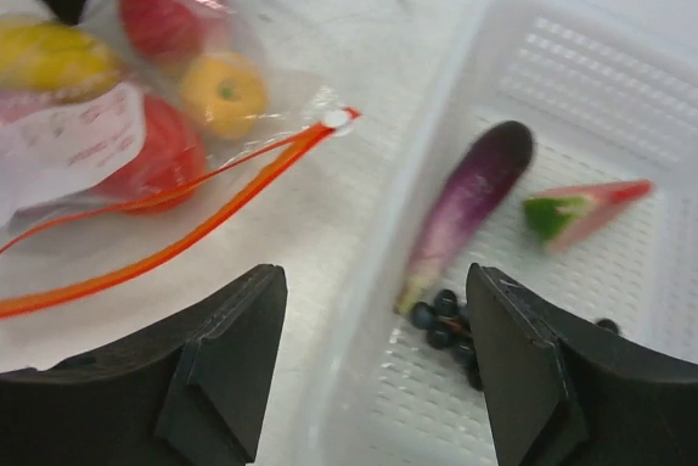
> If this photo were mirrored by mistake, on which side of the eggplant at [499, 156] would the red fruit at [175, 16] appear, right or left?
A: right
B: left
A
> The eggplant is not as close as the red fruit at [175, 16] to which side edge of the photo, right or left?
A: left
B: right
A
